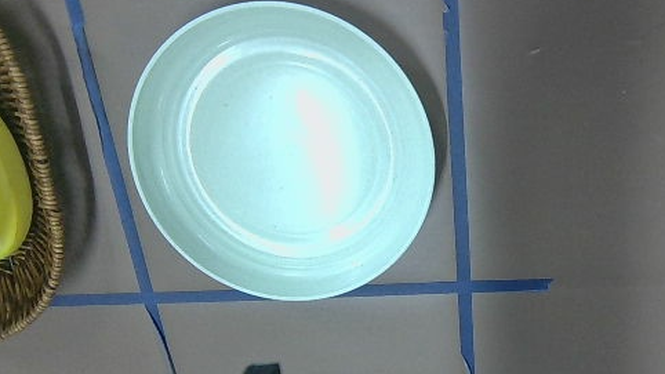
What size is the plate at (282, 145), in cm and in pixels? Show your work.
Real size ≈ 19.4 cm
Opposite edges: (128, 150), (432, 150)
Size in the image = 432 − 128 = 304 px
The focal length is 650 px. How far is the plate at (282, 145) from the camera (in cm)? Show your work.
Depth = focal length × real size ÷ size in the image = 650 × 19.4 ÷ 304 = 41.5 cm
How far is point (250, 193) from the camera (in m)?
0.438
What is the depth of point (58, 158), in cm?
44.5
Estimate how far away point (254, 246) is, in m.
0.450
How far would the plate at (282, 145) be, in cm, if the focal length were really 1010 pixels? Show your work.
Depth = focal length × real size ÷ size in the image = 1010 × 19.4 ÷ 304 = 64.5 cm
